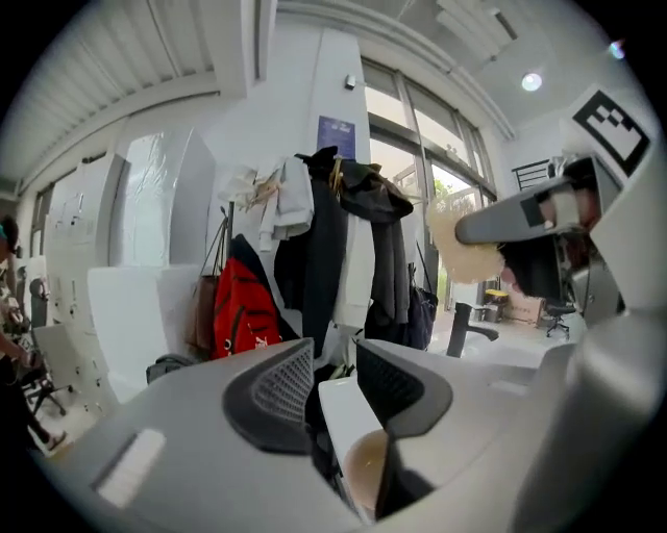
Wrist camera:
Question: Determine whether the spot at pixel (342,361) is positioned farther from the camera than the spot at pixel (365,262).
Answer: yep

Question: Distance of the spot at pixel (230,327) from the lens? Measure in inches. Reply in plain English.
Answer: Its depth is about 17.8 inches.

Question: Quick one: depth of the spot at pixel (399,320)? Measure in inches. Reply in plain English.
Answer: Depth: 27.9 inches.

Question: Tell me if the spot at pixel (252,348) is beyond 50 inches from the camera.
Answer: nope

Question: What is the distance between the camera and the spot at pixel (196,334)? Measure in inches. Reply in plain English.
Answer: Depth: 17.3 inches.

